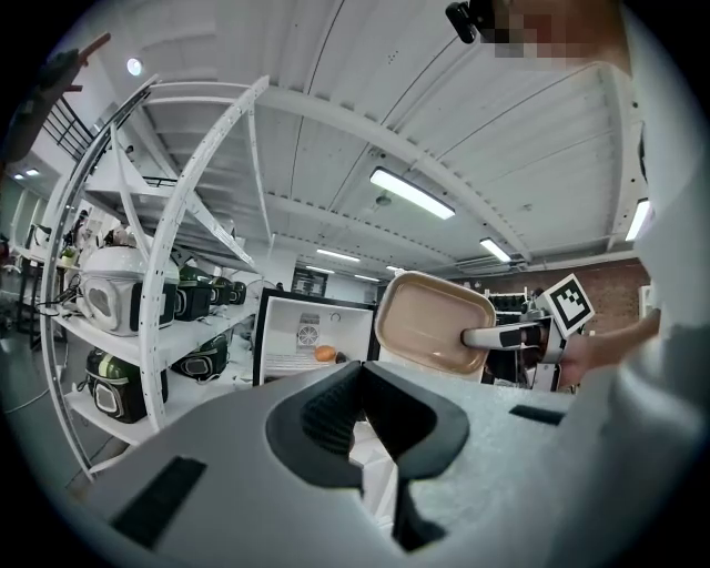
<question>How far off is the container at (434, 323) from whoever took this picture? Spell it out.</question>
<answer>twenty-two centimetres</answer>
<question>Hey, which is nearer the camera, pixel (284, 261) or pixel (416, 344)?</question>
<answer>pixel (416, 344)</answer>
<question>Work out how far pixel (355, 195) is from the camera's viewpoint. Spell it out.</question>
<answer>two hundred forty-seven centimetres</answer>
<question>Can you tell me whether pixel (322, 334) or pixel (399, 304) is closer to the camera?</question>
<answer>pixel (399, 304)</answer>
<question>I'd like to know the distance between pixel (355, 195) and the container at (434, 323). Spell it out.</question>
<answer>two hundred sixty-six centimetres</answer>
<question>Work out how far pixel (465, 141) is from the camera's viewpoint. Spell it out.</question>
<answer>one hundred eighteen centimetres</answer>
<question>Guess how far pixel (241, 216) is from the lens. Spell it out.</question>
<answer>one hundred thirty-one centimetres</answer>
